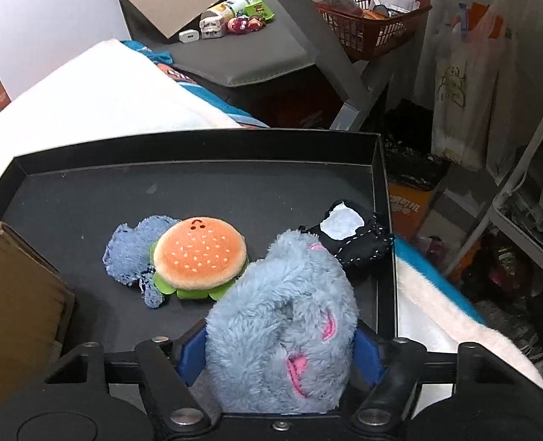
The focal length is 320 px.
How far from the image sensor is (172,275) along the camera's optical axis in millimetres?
182

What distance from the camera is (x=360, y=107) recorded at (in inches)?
22.12

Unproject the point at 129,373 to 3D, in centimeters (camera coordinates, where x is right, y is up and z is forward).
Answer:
(-4.2, -4.4, 7.9)

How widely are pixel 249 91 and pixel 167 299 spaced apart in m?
0.323

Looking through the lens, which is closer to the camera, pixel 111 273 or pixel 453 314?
pixel 453 314

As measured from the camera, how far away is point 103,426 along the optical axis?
45mm

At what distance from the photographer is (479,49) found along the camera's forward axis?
1.059 feet

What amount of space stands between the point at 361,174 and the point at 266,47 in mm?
378

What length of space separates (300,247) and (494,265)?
65.5 cm

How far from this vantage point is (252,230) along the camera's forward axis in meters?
0.229

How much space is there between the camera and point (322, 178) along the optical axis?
0.250m

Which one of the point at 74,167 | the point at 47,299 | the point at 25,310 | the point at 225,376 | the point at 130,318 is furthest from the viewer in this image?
the point at 74,167

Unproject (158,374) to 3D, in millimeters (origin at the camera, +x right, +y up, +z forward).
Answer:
(-29, -39, 71)

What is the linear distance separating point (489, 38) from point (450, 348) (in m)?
0.395

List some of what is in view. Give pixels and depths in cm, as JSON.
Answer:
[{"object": "burger plush", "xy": [200, 258], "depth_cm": 18.7}, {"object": "black tray", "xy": [196, 143], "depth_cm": 26.3}, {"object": "fluffy blue plush toy", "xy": [279, 325], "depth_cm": 11.8}]

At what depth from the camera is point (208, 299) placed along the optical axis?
20.4 cm

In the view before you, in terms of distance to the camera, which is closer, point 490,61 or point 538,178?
point 490,61

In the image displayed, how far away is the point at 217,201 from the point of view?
249 mm
